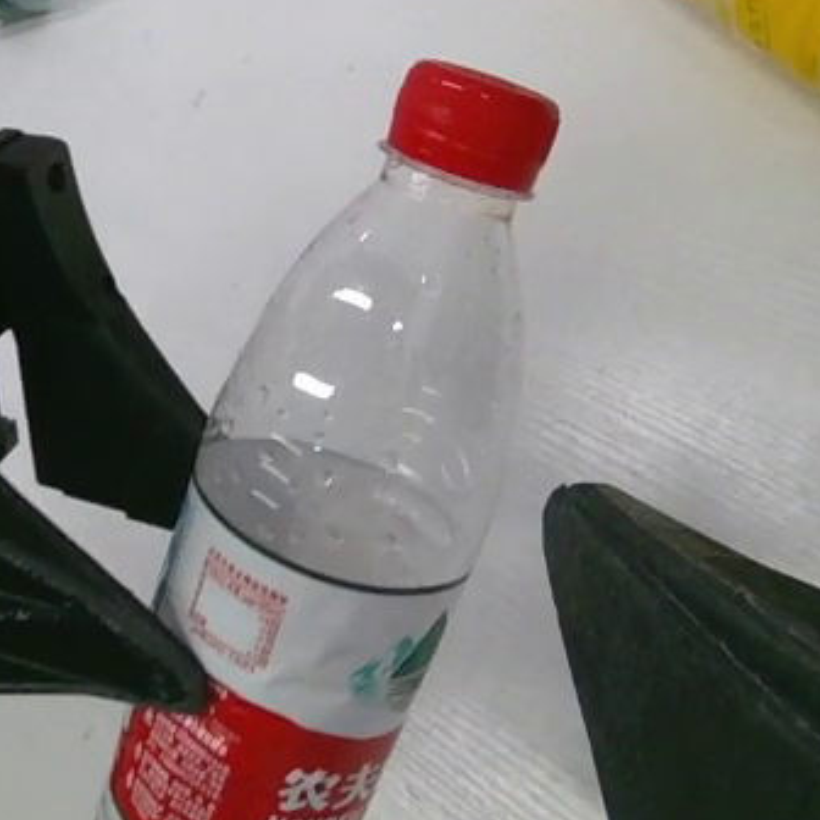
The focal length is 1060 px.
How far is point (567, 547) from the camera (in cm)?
13.8
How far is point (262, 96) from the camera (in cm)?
57.5
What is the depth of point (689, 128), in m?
0.423
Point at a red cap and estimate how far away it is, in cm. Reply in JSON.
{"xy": [469, 128], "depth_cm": 20.4}
